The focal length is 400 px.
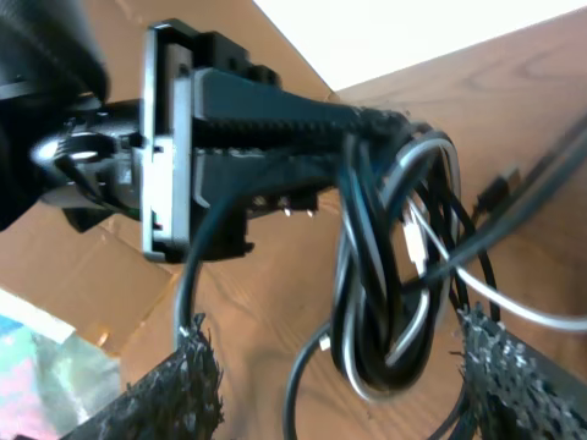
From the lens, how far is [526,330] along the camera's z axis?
0.830 ft

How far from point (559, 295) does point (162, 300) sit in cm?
82.5

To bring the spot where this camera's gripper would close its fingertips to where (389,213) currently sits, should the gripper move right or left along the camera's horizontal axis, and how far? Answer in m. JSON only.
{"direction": "right", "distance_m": 0.021}

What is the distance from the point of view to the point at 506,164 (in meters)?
0.369

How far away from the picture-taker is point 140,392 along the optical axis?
0.070 m

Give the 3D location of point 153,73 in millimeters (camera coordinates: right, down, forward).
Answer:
(-54, -56, 157)

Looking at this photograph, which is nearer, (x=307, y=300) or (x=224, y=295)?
(x=307, y=300)

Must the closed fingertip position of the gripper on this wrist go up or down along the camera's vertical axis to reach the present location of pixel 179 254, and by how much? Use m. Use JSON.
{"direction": "up", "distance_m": 0.021}

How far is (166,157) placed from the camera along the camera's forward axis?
0.153m

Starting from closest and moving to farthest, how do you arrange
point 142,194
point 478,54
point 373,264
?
point 373,264 → point 142,194 → point 478,54

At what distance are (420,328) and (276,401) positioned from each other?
12.51 inches

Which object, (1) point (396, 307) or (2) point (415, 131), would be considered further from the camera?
(2) point (415, 131)

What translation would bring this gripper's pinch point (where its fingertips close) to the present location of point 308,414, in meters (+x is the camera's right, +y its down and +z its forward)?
(0.006, 0.140, 0.260)

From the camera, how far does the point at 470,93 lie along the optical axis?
506 millimetres

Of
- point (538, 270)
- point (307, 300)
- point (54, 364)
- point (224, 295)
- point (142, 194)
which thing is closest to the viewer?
point (142, 194)

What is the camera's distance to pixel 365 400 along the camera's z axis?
1.044 feet

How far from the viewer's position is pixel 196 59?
169mm

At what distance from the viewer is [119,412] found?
65mm

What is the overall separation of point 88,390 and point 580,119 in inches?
40.14

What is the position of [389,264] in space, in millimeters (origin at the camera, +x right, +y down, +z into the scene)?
(27, 12, 109)

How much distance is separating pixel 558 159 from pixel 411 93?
364 mm

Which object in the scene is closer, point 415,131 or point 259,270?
point 415,131

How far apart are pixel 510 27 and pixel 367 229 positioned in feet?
1.894

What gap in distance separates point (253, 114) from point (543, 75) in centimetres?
41.5

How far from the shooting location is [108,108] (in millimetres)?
183

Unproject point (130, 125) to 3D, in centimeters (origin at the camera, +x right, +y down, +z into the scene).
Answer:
(-6.7, -3.9, 16.9)

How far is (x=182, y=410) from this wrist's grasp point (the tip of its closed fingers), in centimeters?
3.3
